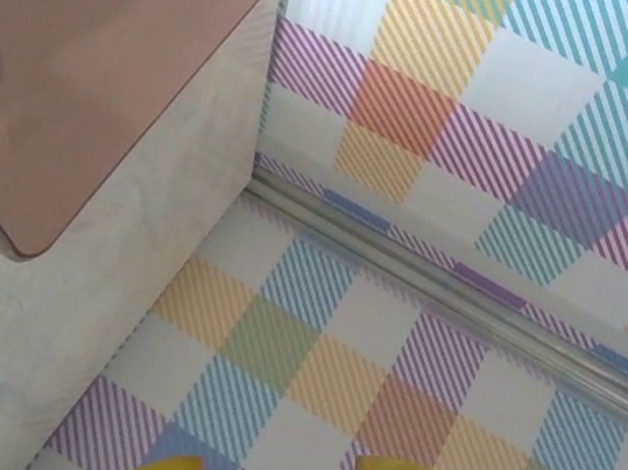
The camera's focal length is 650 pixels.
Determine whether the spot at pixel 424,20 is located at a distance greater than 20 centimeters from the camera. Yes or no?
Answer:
yes
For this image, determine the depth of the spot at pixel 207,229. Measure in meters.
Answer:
0.698
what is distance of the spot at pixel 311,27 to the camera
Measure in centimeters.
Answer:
58.3
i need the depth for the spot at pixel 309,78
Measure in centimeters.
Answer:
63.6
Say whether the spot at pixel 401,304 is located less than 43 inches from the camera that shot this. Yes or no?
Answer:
yes
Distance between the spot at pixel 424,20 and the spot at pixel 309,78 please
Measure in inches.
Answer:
5.8
